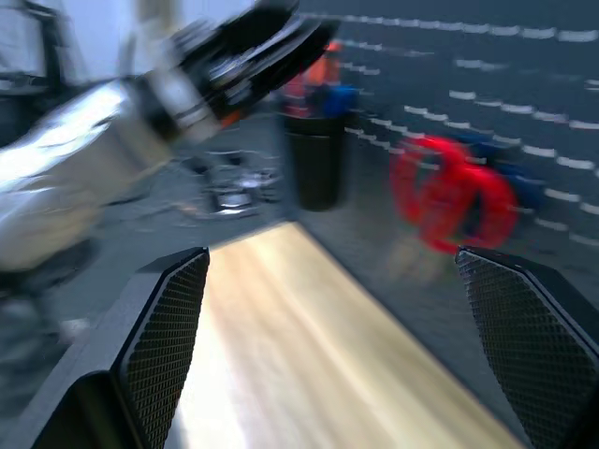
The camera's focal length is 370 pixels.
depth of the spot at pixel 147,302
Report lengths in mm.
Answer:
around 70 millimeters
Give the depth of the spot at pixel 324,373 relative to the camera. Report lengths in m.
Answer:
around 0.437 meters
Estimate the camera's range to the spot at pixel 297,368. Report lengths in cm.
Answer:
around 44.6 centimeters
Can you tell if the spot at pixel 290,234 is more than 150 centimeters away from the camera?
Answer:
no
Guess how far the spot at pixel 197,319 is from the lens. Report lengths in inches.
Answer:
around 3.7 inches
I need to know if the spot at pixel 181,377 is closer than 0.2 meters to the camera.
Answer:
yes
